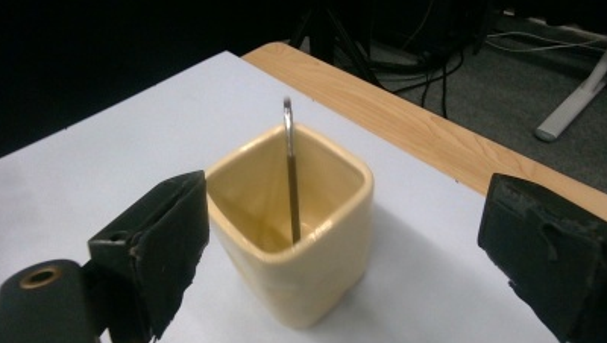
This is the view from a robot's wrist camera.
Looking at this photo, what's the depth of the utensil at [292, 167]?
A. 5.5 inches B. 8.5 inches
B
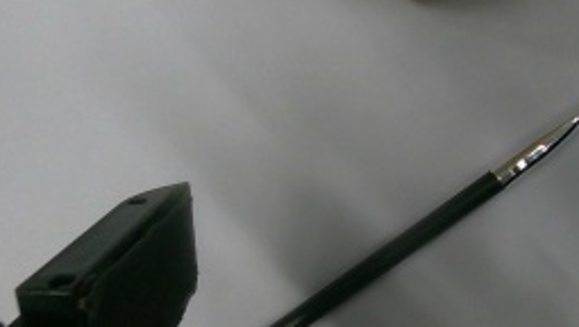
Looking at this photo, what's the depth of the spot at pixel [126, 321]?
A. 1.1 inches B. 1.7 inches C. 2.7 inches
C
